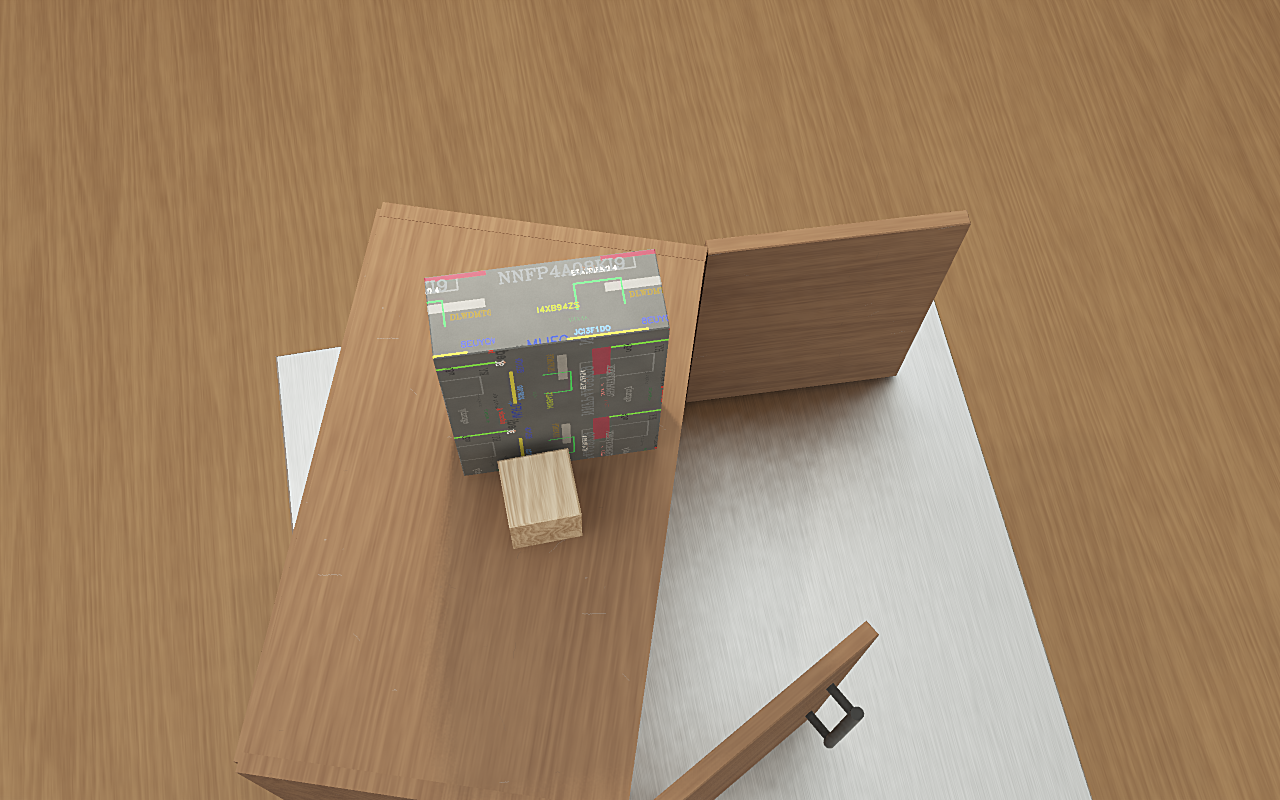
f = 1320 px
Operator: Given the surface at (726, 784) and the box at (551, 357), return the one farther from the camera.
Robot: the surface at (726, 784)
Operator: Given the cube at (540, 498) and the surface at (684, 467), return the one farther from the camera.
Robot: the surface at (684, 467)
Operator: Given the surface at (30, 328) and the surface at (969, 522), return the one farther from the camera.
Robot: the surface at (30, 328)
Operator: Given the surface at (82, 78) and the surface at (875, 365), return the one farther from the camera.
Robot: the surface at (82, 78)
Operator: distance the box at (551, 357) and the surface at (158, 609)
No need to be exact.
Robot: 5ft
Operator: How much distance separates the camera from the surface at (158, 609)? No need to be exact.
Robot: 7ft
Operator: Checking: how far is the cube at (540, 498) from the surface at (82, 78)? No need to be exact.
Robot: 6ft
Operator: how far away is the surface at (875, 365) from the surface at (30, 328)
No need to be exact.
Robot: 5ft
